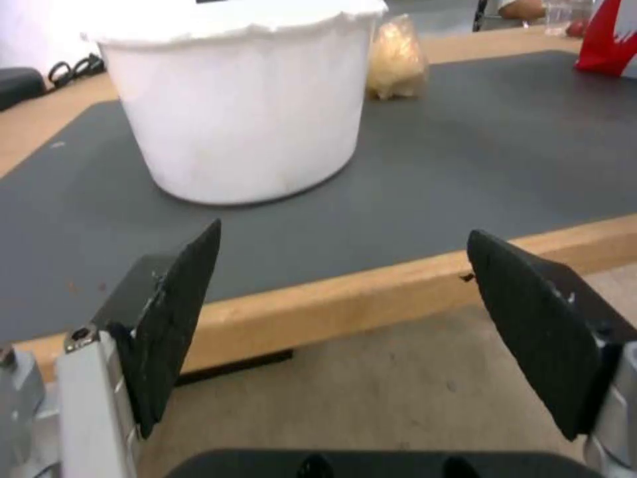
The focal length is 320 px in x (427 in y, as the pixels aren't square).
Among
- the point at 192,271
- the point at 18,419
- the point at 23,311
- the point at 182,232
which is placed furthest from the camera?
the point at 182,232

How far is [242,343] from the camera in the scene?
17.2cm

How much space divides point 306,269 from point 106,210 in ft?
0.532

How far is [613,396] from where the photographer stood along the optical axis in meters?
0.072

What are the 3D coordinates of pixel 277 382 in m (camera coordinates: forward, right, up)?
(1.040, -0.133, -0.344)

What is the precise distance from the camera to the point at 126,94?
206mm

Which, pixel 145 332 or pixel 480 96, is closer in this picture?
pixel 145 332

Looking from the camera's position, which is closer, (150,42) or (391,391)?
(150,42)

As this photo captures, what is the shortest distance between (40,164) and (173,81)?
0.220 metres

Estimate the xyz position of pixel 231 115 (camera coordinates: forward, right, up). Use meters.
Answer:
(0.192, -0.052, 0.056)

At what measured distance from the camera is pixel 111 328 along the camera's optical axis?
3.12 inches

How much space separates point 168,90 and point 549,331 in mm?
198

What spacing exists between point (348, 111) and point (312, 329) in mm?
127

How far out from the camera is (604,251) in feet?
0.643

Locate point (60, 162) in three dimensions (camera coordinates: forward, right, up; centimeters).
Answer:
(30.6, -24.8, 5.6)

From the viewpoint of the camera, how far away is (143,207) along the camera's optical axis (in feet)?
0.776

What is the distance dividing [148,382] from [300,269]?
10.7cm

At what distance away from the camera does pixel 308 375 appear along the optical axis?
1.045 metres

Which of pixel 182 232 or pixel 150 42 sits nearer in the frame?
pixel 150 42

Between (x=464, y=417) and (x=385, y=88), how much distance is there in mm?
789

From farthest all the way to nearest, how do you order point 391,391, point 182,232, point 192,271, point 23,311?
1. point 391,391
2. point 182,232
3. point 23,311
4. point 192,271

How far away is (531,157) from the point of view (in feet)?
0.881

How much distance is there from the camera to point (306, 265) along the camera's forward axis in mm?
186
